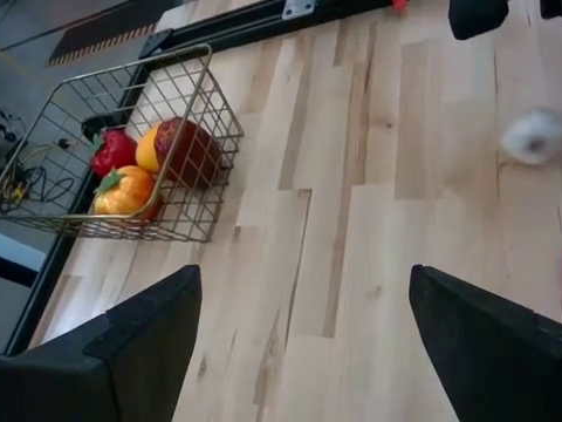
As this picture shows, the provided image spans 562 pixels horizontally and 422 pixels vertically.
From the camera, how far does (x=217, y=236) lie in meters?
0.438

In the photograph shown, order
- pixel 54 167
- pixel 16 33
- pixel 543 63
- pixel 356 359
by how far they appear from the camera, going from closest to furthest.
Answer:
pixel 356 359, pixel 543 63, pixel 54 167, pixel 16 33

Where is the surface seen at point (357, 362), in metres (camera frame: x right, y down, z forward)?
(0.063, 0.125, 0.311)

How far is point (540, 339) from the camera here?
0.065 metres

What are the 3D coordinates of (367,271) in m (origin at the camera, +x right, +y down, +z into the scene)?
(0.078, 0.055, 0.346)

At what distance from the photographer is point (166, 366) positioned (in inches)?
3.17

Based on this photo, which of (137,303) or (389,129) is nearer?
(137,303)

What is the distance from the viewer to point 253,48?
592 mm

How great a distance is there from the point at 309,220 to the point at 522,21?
0.313m

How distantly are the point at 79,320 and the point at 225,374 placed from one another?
0.756ft

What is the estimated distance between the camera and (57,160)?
8.069ft

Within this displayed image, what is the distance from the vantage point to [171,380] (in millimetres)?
83

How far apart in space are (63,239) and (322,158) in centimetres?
38.7

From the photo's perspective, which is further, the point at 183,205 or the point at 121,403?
the point at 183,205

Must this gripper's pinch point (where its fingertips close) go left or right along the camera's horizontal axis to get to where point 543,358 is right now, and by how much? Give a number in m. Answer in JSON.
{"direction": "right", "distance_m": 0.035}

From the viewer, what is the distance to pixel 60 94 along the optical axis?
290.5 centimetres

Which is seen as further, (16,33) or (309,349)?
(16,33)

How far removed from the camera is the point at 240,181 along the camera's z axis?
465 millimetres

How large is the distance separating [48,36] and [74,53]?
0.790 metres

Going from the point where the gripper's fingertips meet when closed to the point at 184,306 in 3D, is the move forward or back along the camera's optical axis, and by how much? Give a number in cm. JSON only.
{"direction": "back", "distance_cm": 2.0}

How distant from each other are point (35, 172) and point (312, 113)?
8.607ft

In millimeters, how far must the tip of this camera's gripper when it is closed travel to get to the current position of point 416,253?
252

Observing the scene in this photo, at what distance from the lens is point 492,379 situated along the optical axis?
2.87 inches

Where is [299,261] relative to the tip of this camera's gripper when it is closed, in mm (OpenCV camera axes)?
(10, 31, 269)

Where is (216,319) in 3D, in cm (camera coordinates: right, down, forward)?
(-6.7, 11.1, 38.6)

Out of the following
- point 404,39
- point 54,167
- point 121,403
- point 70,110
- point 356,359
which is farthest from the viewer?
point 70,110

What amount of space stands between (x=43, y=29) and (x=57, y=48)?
0.660m
